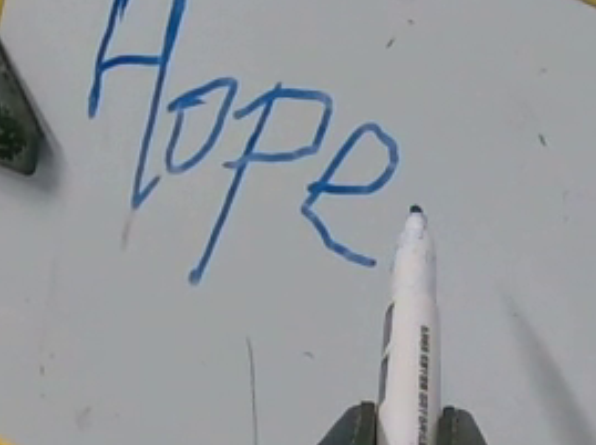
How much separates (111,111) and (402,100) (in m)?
0.09

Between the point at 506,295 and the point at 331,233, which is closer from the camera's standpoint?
the point at 506,295

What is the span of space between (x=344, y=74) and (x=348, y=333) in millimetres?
68

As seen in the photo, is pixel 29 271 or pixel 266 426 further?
pixel 29 271

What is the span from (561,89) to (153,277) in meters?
0.13

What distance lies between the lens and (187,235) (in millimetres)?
259

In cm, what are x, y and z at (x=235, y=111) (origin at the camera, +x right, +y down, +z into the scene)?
(-1.6, -2.9, 24.7)

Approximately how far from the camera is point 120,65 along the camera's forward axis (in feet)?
0.86

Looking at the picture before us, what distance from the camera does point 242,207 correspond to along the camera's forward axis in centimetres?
24.9

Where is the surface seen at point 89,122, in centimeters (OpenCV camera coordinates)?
(-5.9, -2.8, 27.0)

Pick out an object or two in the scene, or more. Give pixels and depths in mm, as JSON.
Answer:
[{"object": "slim white marker", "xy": [413, 317], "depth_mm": 151}]

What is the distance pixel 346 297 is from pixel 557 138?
71mm

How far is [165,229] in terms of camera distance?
0.26 metres

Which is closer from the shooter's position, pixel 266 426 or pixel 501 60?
pixel 501 60

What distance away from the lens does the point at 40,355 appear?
29.0cm

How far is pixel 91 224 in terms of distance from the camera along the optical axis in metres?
0.27

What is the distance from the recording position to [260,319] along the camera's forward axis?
0.822ft

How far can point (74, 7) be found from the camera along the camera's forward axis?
0.878 ft
